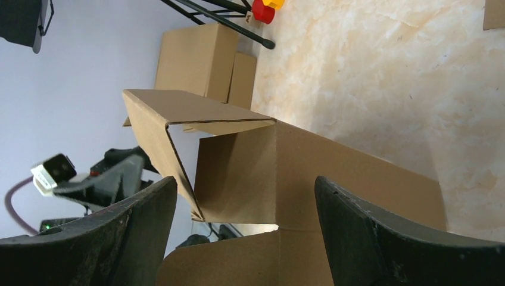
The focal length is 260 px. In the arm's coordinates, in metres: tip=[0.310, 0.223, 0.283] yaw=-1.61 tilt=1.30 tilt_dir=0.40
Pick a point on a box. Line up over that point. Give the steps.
Box: pixel (281, 154)
Where the gripper would land: (421, 187)
Gap right in the image ~ 0.011 m (measured in the arm's xy plane; from this camera angle, the point appears left of the landing spot)
Gap up in the image ~ 0.015 m
Image right, in the arm's axes = (cos(yaw), sin(yaw)) = (cos(-1.61), sin(-1.61)) = (-0.039, -0.999)
Image up, in the arm's axes = (-sin(yaw), cos(yaw)) = (0.999, -0.039)
Move = gap right * image right + gap up * image up = 0.011 * (-0.039, -0.999) + 0.015 * (0.999, -0.039) = (0.015, -0.012) m
Goal = tip + move = (0.310, 0.223) + (0.015, -0.012) = (0.325, 0.211) m
Length of the move = sqrt(0.015**2 + (-0.012)**2) = 0.019 m
Lined up to begin with (within 0.02 m)? 0.019 < 0.02, so yes
